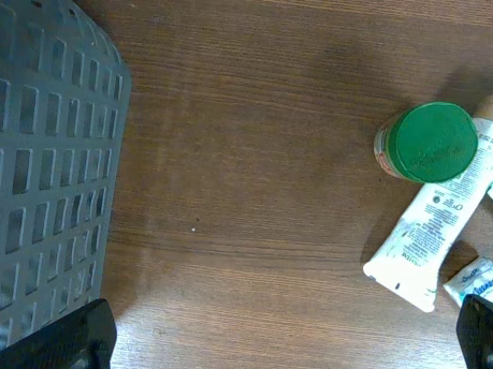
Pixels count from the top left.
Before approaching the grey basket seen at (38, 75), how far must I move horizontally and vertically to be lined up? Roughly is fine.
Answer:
To line the gripper up with the grey basket seen at (38, 75), it should move 15 centimetres to the left and 5 centimetres up.
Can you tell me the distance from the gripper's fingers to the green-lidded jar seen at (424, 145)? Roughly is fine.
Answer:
The separation between the fingertips and the green-lidded jar seen at (424, 145) measures 22 centimetres.
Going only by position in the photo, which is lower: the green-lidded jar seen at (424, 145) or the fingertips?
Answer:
In the photo, the fingertips appear lower than the green-lidded jar seen at (424, 145).
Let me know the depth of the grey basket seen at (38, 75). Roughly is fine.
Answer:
The camera sees the grey basket seen at (38, 75) at a depth of 20 centimetres.
